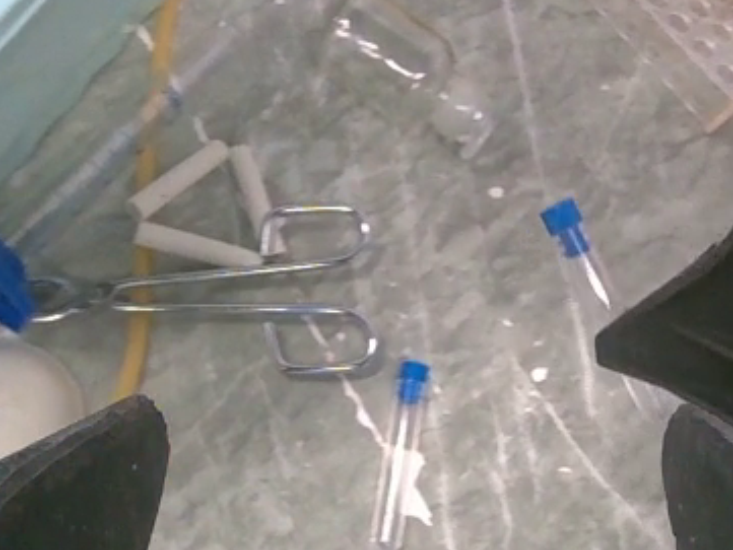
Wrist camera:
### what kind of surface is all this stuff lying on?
scuffed, mottled grey-green surface

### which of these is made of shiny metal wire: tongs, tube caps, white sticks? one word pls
Tongs

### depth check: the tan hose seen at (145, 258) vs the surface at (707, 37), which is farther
surface at (707, 37)

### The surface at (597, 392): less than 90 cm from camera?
Yep

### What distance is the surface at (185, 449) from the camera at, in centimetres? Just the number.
36.8

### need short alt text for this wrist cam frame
Gripper above scattered lab items

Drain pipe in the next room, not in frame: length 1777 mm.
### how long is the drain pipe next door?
The drain pipe is 1777 mm long.

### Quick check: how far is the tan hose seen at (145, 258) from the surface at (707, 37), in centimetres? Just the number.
31.6

